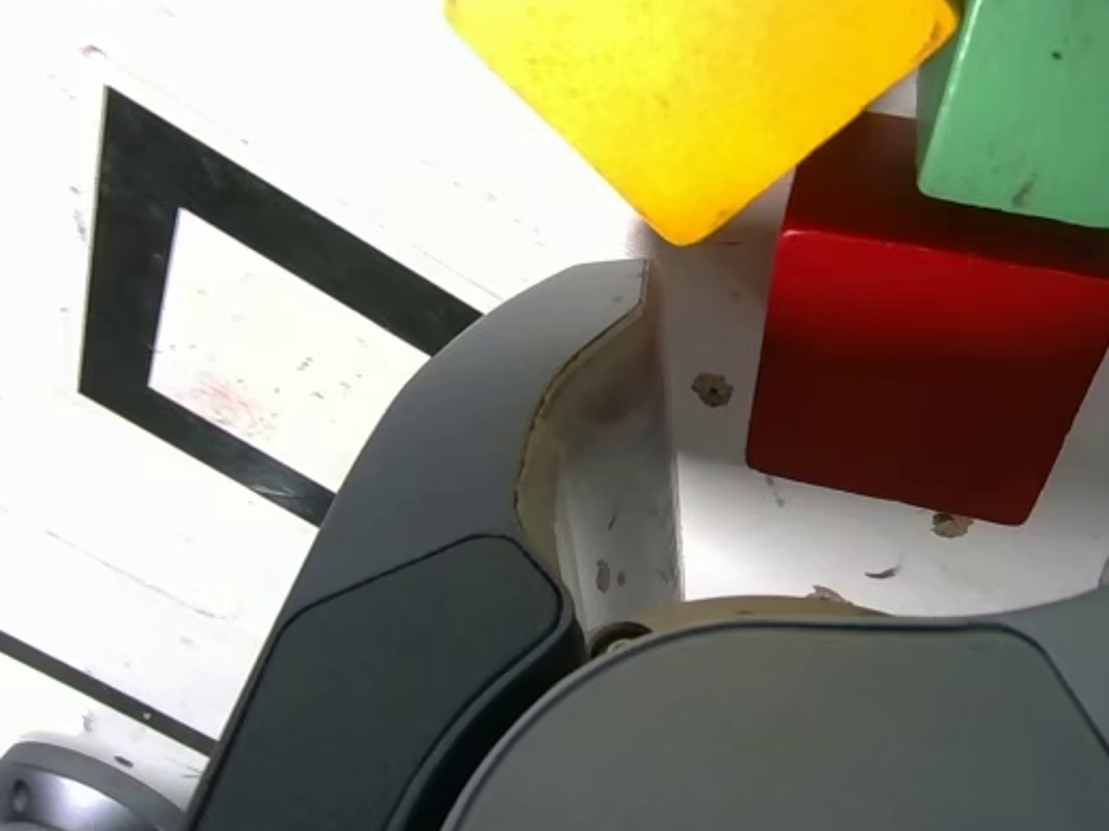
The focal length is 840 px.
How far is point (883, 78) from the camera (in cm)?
8.5
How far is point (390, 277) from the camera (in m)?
0.169
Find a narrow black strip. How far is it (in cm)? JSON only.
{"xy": [9, 645], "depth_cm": 32.4}
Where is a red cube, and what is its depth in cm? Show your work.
Location: (938, 333)
Opposite edges: (773, 280), (1099, 361)
Size in pixels = √((1099 − 773)² + (361 − 280)²) = 336 px
True size ≈ 3.9 cm
Distance = focal length × true size / size in pixels = 840 × 3.9 / 336 = 9.8 cm
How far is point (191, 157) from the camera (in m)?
0.163
